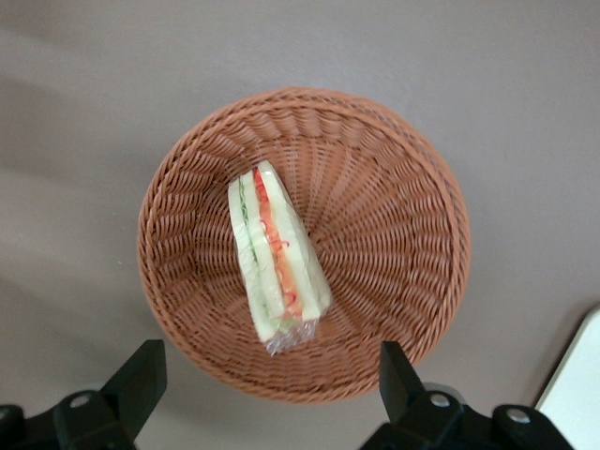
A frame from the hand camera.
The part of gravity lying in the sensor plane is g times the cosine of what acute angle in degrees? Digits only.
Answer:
76
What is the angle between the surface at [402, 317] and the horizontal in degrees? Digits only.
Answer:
62
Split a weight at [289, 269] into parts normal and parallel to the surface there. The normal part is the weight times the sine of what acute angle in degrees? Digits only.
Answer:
48
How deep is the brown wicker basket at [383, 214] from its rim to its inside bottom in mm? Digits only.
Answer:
45
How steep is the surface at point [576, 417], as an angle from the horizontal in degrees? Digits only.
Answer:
0
